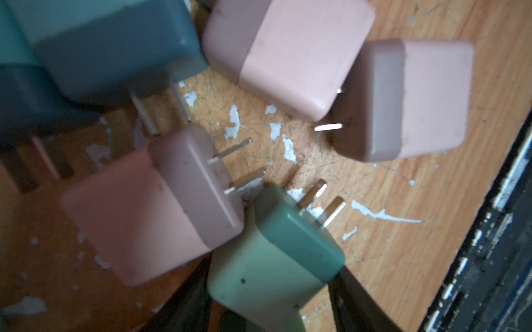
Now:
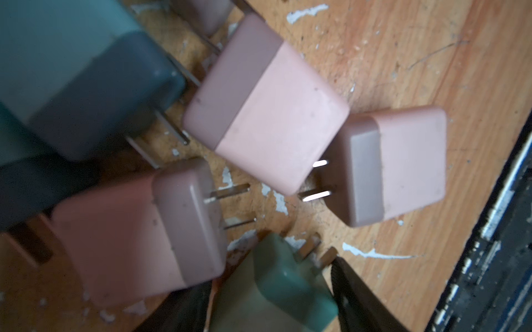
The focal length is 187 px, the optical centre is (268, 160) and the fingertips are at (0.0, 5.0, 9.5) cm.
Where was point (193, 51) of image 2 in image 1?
out of view
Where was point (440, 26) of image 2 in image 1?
out of view
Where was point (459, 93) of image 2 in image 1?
[478, 45]
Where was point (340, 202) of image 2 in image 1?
[355, 137]
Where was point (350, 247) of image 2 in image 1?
[359, 205]
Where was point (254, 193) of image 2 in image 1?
[262, 137]
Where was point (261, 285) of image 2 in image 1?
[262, 227]
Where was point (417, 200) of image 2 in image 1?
[436, 139]
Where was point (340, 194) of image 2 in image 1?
[356, 127]
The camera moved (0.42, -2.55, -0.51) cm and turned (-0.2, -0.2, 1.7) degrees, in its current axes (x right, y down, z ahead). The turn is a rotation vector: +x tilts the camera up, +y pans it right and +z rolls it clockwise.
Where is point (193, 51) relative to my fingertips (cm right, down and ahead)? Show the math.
Match in image 1: out of view, so can't triangulate
Depth ~ 7.5 cm
Right of the camera ~ -3.0 cm
Down from the camera ~ -4.1 cm
From the fingertips = (right, down, depth) - fingertips = (-3.0, -4.1, 7.5) - (0.0, 5.0, 9.5) = (-3.0, -9.1, -2.0) cm
Between the fingers? no
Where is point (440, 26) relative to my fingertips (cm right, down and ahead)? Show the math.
Match in image 1: out of view, so can't triangulate
Depth ~ 9.2 cm
Right of the camera ~ 8.5 cm
Down from the camera ~ -6.2 cm
From the fingertips = (right, down, depth) - fingertips = (8.5, -6.2, 9.2) - (0.0, 5.0, 9.5) = (8.5, -11.2, -0.3) cm
Between the fingers? no
